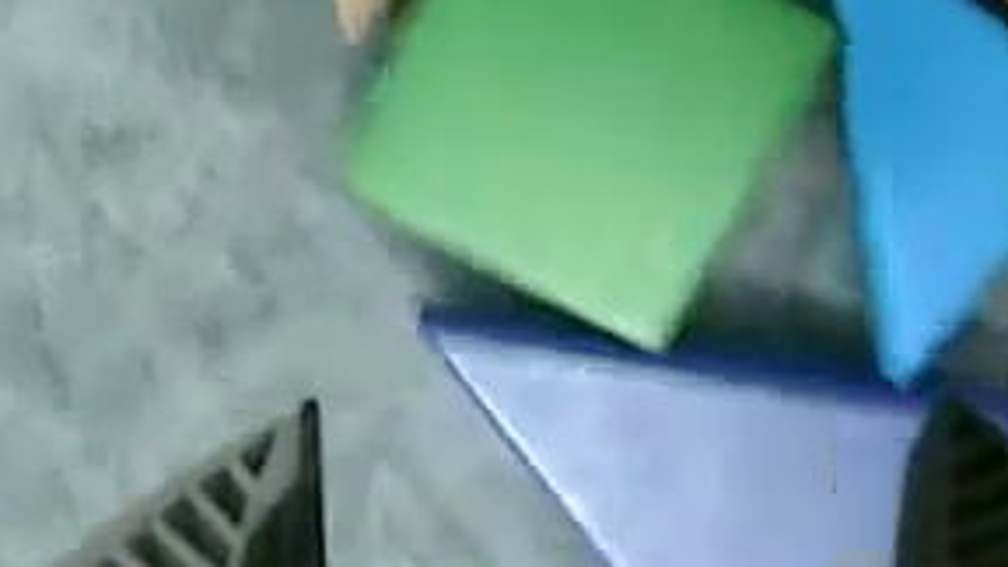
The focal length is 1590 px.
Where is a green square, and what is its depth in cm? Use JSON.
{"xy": [593, 99], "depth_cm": 14.4}
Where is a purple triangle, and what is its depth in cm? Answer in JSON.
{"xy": [733, 474], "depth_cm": 15.9}
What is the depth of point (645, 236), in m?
0.149
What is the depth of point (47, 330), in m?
0.171
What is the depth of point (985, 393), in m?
0.164
